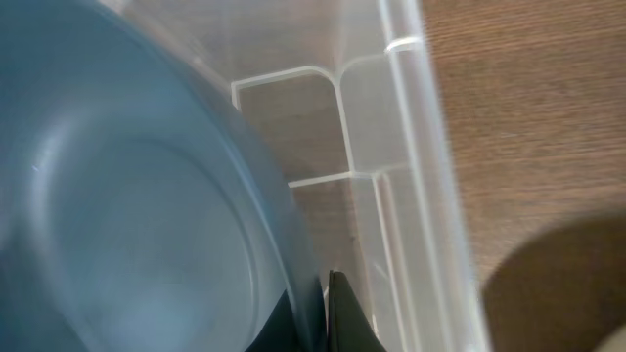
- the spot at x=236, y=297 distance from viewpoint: 0.138 metres
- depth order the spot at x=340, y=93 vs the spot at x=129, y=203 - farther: The spot at x=340, y=93
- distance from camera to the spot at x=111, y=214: 0.147 metres
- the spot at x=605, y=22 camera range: 0.198 metres
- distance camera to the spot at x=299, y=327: 0.067 metres
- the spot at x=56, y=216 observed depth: 0.150 metres
